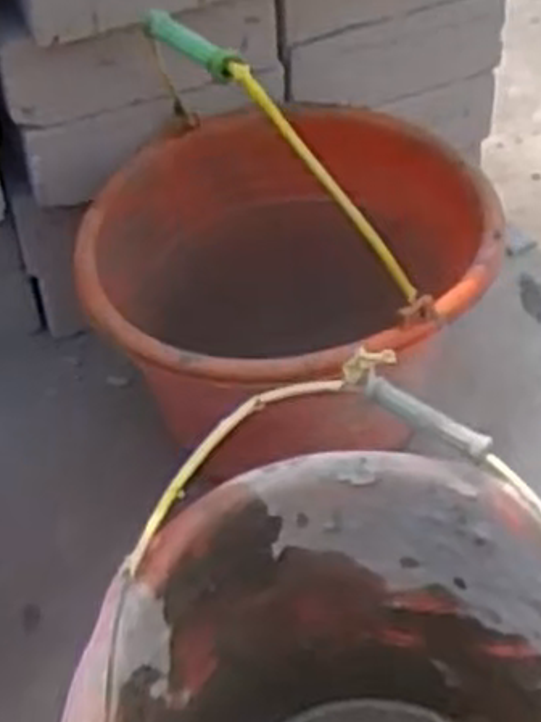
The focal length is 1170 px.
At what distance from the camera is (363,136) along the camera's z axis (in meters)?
0.855

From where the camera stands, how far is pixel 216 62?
645mm

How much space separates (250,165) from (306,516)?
1.083 ft

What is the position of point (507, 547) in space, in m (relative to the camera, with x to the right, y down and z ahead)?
(0.125, 0.096, 0.623)

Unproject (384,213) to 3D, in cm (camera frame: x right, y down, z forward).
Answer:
(8.0, -10.4, 81.3)

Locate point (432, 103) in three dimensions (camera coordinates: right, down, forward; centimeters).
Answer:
(13.9, -22.0, 98.3)

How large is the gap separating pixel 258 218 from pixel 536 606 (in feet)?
1.288

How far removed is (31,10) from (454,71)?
385 mm

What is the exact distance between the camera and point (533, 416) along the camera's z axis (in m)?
0.925

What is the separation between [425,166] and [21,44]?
289mm

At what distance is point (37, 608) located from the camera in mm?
812

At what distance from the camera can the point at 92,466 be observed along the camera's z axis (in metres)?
0.903

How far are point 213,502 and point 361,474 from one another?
8.1 cm

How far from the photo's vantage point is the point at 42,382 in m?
0.990

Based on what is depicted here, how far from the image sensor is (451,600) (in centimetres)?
67.0

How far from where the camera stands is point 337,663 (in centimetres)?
71.6

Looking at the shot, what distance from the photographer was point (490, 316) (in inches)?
39.23
